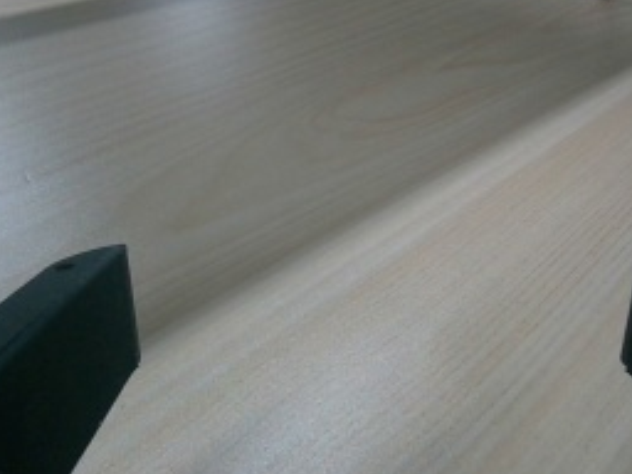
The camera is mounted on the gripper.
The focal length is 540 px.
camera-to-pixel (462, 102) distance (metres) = 0.260
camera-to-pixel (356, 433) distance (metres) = 0.138
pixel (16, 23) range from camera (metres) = 0.287
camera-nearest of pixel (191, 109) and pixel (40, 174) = pixel (40, 174)
